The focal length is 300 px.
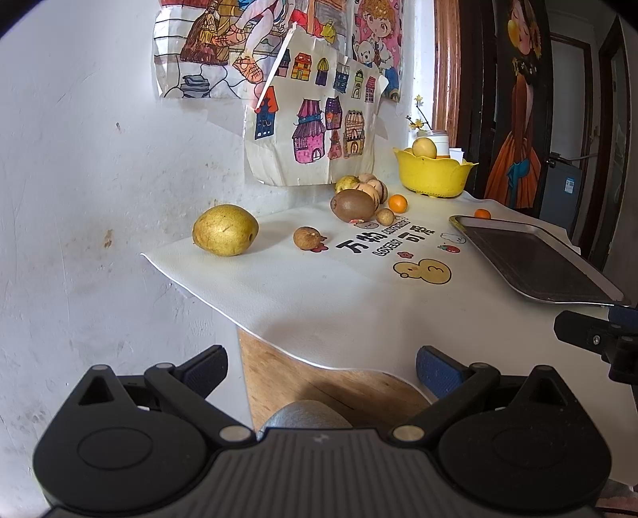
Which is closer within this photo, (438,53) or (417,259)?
(417,259)

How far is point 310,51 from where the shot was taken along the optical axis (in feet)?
1.21

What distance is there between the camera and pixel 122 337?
0.997 feet

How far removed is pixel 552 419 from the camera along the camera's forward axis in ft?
0.17

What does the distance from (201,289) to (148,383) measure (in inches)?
6.77

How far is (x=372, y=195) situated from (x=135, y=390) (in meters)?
0.45

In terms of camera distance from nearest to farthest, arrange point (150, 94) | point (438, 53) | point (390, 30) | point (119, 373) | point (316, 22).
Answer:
point (150, 94), point (119, 373), point (316, 22), point (390, 30), point (438, 53)

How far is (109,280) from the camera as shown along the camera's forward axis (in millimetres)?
275

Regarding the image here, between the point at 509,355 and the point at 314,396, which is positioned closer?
the point at 509,355

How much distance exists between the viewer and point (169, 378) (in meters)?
0.08

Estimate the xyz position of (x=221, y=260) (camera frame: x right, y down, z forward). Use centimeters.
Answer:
(-10.2, -1.7, 29.3)

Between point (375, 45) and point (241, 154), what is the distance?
446 millimetres

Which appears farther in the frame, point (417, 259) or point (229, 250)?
point (417, 259)

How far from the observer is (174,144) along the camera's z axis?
0.29 meters

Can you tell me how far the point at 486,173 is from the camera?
0.94 metres

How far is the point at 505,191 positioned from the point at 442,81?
2.132 feet

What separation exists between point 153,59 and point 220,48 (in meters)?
0.10

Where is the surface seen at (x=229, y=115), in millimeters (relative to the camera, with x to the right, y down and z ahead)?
(-120, -210, 330)

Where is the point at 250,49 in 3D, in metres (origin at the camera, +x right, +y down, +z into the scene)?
(-0.095, -0.308, 0.304)

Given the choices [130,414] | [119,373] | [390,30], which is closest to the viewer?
[130,414]

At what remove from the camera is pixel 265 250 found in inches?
12.71

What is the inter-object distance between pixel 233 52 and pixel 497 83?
101.7 cm

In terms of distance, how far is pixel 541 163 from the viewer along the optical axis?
1.16 m
